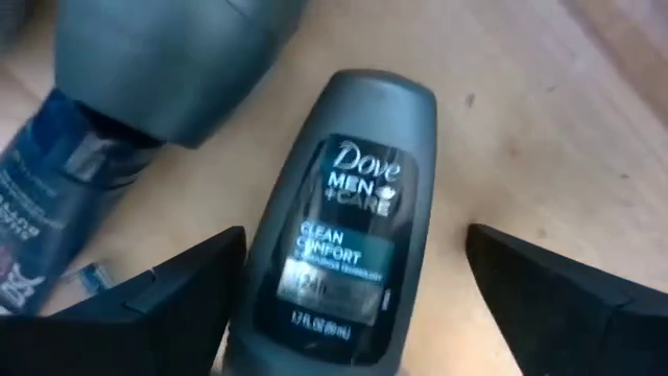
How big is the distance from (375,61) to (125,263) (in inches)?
4.53

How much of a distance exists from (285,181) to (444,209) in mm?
54

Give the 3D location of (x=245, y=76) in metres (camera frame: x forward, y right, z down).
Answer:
(0.081, -0.021, -0.027)

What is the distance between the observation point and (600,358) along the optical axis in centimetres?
6.2

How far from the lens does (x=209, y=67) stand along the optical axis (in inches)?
2.95

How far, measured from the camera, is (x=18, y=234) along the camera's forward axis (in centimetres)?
10.5

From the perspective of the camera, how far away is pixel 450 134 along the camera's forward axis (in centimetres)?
10.5

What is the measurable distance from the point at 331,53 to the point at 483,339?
11.2cm

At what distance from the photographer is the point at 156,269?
74 mm

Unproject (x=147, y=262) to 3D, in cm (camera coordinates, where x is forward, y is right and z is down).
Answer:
(12.6, -7.0, 2.8)

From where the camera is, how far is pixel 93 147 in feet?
0.300

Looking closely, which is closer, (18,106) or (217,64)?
(217,64)

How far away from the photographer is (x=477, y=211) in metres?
0.111

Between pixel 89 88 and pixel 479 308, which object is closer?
pixel 89 88

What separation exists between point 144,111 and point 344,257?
5.8 cm

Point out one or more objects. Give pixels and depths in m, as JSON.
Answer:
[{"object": "grey Dove deodorant", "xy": [338, 226], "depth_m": 0.085}]

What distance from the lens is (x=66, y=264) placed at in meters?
0.115
